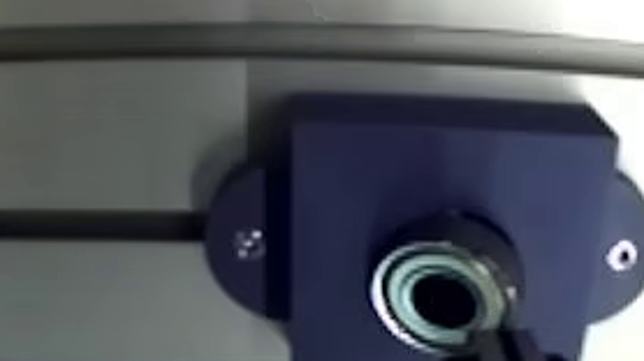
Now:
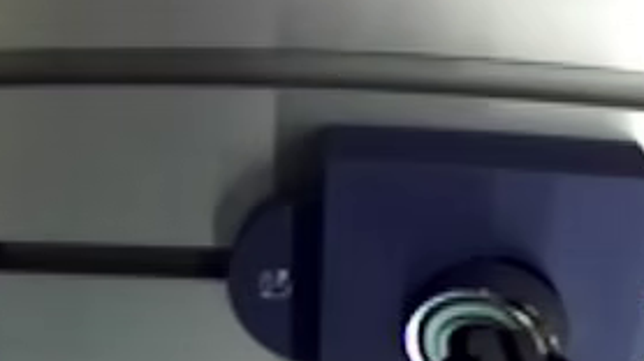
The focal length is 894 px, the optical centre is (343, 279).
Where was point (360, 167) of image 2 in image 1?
[324, 129]
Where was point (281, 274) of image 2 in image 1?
[254, 234]
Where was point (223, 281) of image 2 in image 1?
[200, 243]
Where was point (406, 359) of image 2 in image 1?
[372, 313]
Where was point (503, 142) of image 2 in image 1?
[461, 105]
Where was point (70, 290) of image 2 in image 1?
[57, 255]
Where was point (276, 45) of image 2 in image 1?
[247, 19]
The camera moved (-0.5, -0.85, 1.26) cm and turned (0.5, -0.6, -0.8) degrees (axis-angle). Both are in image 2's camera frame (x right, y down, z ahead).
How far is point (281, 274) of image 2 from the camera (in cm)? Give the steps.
Match in image 1: (254, 234)
Lens distortion: small
Without the rotation = (254, 234) rotated by (-0.5, 0.6, 0.8) degrees = (264, 241)
Parallax in y = 241 − 274 = -33 px
Pixels from centre = 241 − 279 = -38 px
Depth = (focal length × move down − pixels from centre × move ahead) / parallax = (894 × (-0.85) − (-38) × 1.26) / (-33) = (-759.9 − (-47.88)) / (-33) = -712.02 / (-33) = 21.6 cm
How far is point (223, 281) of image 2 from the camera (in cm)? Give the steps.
Match in image 1: (200, 243)
Lens distortion: small
Without the rotation = (200, 243) rotated by (-0.5, 0.6, 0.8) degrees = (210, 249)
Parallax in y = 249 − 281 = -32 px
Pixels from centre = 249 − 279 = -30 px
Depth = (focal length × move down − pixels from centre × move ahead) / parallax = (894 × (-0.85) − (-30) × 1.26) / (-32) = (-759.9 − (-37.8)) / (-32) = -722.1 / (-32) = 22.6 cm
